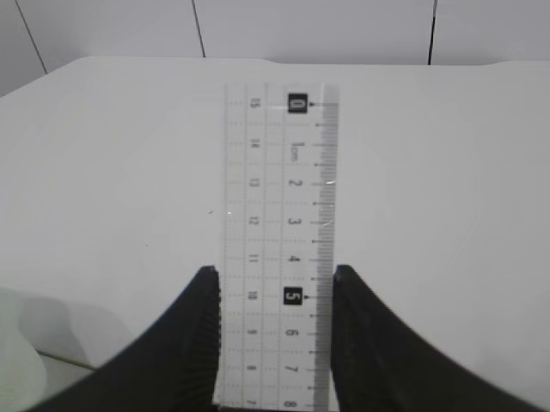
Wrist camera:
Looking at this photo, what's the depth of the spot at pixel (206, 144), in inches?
around 20.4 in
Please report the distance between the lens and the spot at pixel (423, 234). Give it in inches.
around 13.7 in
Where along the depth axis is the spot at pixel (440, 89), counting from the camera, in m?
around 0.565 m
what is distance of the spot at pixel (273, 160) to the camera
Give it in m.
around 0.107 m
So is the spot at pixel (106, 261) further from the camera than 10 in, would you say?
yes
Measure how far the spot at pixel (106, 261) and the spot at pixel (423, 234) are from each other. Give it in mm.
around 270 mm
